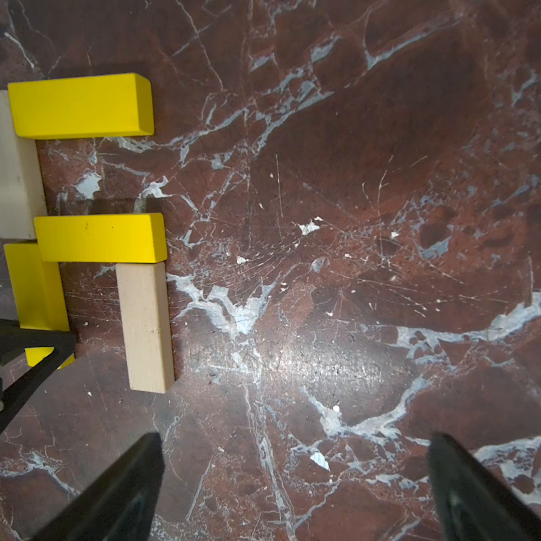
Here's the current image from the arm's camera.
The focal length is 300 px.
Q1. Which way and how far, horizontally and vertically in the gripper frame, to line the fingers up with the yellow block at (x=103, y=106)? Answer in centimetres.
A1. 11.8 centimetres to the left, then 8.9 centimetres up

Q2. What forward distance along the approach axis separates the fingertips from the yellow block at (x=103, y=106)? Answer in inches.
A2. about 5.6 inches

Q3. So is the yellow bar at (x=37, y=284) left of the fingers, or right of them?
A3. left

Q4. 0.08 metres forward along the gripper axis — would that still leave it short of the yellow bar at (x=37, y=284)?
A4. yes

